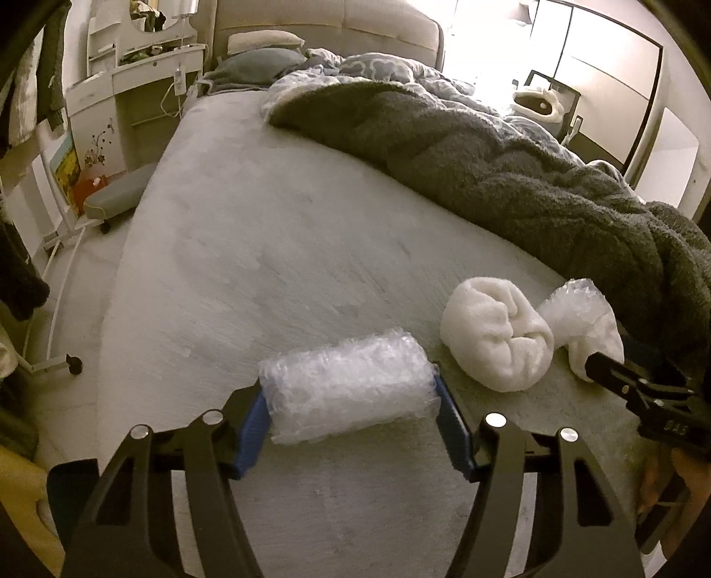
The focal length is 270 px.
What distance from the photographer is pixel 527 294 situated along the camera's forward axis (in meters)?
0.187

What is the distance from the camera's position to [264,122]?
384 millimetres

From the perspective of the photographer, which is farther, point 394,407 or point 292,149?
point 292,149

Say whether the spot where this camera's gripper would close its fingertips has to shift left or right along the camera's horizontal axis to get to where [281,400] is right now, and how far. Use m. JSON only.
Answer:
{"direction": "left", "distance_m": 0.025}

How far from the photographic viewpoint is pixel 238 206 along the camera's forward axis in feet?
0.698

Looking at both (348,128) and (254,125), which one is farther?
(254,125)

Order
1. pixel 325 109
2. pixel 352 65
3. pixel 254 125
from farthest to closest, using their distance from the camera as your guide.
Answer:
pixel 352 65, pixel 254 125, pixel 325 109

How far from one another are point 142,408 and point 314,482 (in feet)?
0.309

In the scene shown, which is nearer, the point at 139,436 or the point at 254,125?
the point at 139,436

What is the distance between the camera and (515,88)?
123.6cm

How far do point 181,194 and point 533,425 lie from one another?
0.348 m

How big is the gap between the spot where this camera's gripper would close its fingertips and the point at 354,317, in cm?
3.1

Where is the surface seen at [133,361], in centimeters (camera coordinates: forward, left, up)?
(11.6, 12.7, -3.8)

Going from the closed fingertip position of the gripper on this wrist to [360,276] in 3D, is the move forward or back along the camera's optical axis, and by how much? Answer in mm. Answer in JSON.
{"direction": "forward", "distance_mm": 44}

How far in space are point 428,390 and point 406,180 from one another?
0.767 ft

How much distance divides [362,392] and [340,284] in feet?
0.286

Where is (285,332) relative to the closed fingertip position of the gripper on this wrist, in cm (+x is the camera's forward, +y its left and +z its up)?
(1.0, 3.5, 1.5)

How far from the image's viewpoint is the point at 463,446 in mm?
66

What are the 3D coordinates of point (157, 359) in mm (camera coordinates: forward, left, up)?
(119, 107, -36)

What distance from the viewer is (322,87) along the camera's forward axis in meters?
0.288

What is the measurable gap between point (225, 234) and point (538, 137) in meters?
1.181

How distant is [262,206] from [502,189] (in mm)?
217

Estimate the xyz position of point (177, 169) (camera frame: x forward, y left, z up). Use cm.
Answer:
(26.4, 22.1, 15.7)

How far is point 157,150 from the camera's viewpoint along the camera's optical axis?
1.067 m

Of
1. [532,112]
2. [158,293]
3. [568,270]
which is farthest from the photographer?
[532,112]

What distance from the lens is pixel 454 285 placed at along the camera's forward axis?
0.181 m

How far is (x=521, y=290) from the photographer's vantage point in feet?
0.619
